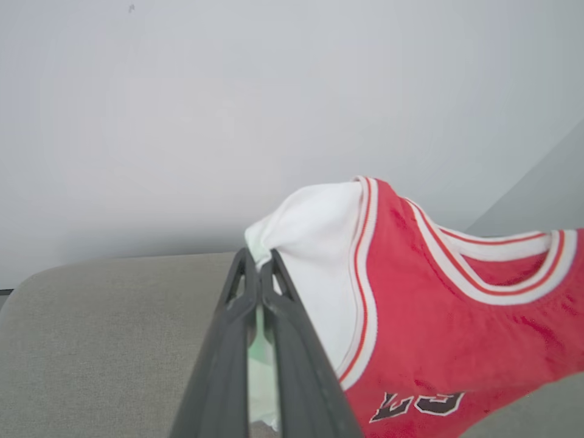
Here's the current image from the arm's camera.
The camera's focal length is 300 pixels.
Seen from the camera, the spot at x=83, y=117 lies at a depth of 36.1 centimetres.
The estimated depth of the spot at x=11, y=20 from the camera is 26.0 centimetres.
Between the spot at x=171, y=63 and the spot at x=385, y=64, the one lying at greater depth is the spot at x=385, y=64.
